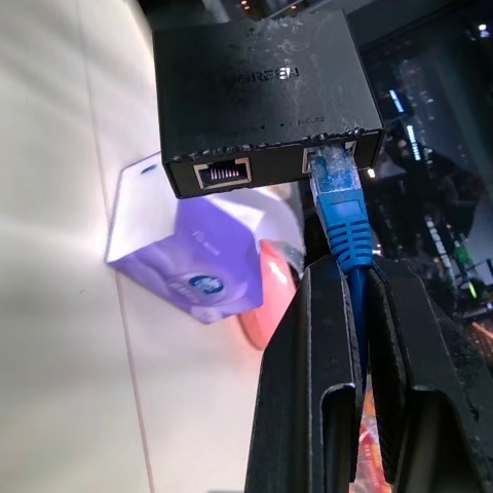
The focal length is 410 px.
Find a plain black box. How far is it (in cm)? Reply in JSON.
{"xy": [263, 87], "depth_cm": 11.6}
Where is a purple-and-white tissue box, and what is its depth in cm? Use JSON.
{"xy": [191, 257], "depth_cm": 30.5}
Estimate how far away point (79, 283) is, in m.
0.268
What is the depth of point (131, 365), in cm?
28.3
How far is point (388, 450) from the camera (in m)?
0.071
